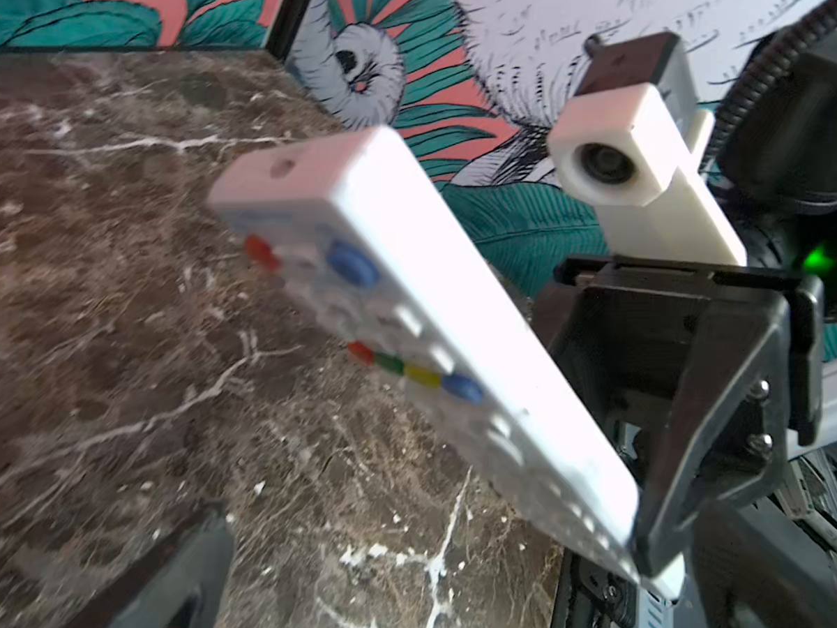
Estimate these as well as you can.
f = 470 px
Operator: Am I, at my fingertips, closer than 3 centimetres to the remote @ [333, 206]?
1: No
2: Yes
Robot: 1
